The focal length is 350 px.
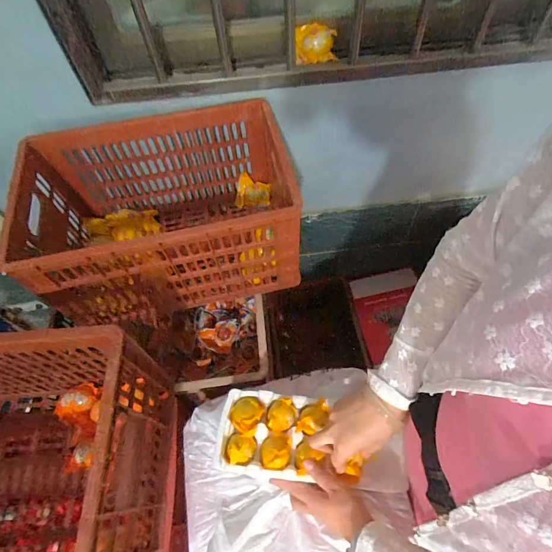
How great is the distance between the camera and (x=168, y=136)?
2.437ft

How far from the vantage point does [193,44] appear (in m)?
0.668

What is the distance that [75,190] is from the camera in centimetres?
77.8

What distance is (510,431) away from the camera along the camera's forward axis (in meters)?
0.231

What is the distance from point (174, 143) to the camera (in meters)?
0.757

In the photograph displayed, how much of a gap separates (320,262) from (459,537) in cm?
99.6

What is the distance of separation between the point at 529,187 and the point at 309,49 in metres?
0.532

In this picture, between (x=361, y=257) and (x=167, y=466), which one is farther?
(x=361, y=257)

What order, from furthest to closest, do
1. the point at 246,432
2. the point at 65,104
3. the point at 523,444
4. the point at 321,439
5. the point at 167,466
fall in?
1. the point at 65,104
2. the point at 167,466
3. the point at 246,432
4. the point at 321,439
5. the point at 523,444

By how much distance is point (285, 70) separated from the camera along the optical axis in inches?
26.36

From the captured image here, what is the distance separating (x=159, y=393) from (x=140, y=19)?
63.1 cm

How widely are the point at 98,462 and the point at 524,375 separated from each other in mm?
419

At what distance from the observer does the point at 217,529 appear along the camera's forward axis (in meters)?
0.536

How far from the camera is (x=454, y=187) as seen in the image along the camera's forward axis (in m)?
0.963

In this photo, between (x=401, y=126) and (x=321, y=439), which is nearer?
(x=321, y=439)

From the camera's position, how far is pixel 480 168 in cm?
90.6

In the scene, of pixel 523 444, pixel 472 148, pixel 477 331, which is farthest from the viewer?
pixel 472 148

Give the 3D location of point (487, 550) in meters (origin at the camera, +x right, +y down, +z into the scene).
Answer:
(0.151, 0.196, 0.245)

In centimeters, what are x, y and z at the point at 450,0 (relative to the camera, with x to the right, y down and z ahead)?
(32.7, -51.5, 65.8)

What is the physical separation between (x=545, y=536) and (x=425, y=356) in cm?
23.7

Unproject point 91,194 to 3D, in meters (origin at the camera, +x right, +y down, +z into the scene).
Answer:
(-0.405, -0.179, 0.800)

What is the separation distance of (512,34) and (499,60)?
0.196 feet

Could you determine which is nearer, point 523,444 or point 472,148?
point 523,444
